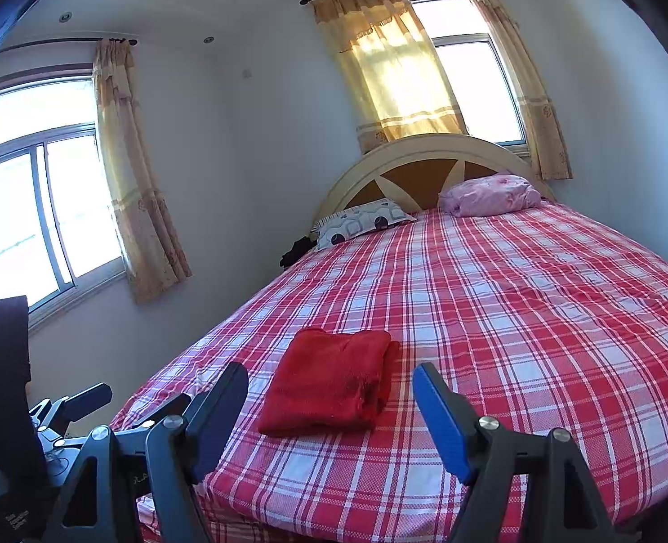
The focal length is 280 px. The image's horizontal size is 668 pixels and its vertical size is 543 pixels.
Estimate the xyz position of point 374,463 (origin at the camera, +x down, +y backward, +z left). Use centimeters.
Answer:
(22.5, -26.8, -4.9)

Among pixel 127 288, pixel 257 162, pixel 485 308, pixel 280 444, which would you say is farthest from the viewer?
pixel 257 162

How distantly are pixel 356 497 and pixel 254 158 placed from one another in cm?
227.4

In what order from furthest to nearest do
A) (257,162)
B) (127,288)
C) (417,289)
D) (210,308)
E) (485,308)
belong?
(257,162), (210,308), (127,288), (417,289), (485,308)

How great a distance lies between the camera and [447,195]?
145.6cm

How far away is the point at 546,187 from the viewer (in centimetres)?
135.0

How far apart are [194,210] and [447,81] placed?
1.852 meters

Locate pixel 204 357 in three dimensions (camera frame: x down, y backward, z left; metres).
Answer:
(0.219, -0.637, 0.335)

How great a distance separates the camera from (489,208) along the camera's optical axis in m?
1.194

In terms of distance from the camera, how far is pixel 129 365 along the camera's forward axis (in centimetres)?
105.7

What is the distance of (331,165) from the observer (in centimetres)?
188.9

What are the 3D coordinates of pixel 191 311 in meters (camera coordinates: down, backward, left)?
(0.226, -1.481, 0.847)

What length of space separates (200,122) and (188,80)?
1.368ft

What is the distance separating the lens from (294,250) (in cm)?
195.3

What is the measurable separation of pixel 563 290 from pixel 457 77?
5.554 feet

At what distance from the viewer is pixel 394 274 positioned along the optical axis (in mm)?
822

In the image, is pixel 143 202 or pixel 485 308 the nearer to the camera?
pixel 485 308

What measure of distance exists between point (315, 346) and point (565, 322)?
469 mm

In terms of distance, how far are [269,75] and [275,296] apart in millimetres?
1906

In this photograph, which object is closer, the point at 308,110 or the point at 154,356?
the point at 154,356

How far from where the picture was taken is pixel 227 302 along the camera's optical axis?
1747 mm

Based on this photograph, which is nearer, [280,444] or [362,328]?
[280,444]

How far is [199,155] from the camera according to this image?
1681 mm
